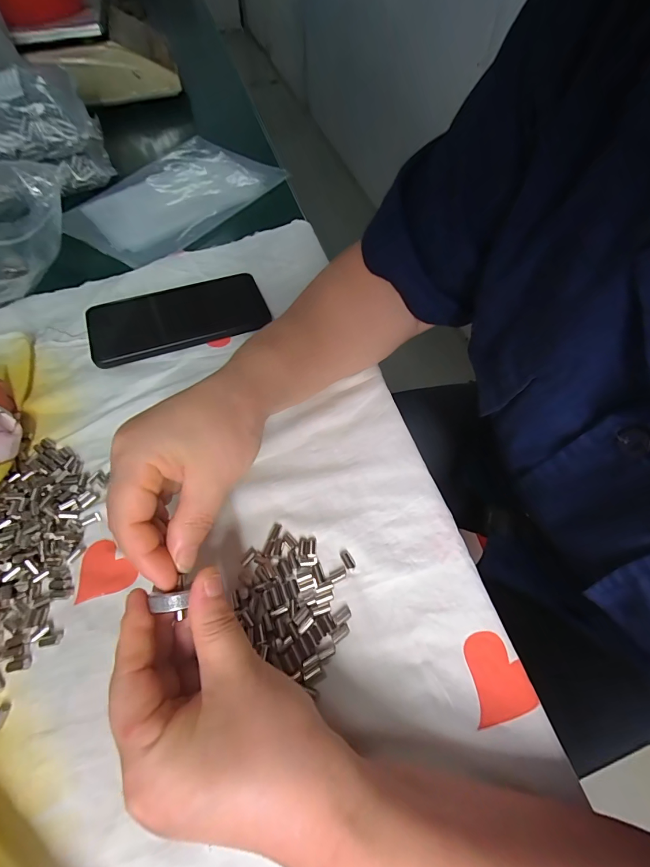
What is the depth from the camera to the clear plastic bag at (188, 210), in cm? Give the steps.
Edges: (63, 228), (285, 176)
Actual size across the view ~ 30.0 cm
Size in the image = sqrt((285 - 63)**2 + (228 - 176)**2) = 228 px
Focal length ~ 370 px
Distance from the camera = focal length * actual size / size in the image = 370 * 30.0 / 228 = 48.7 cm
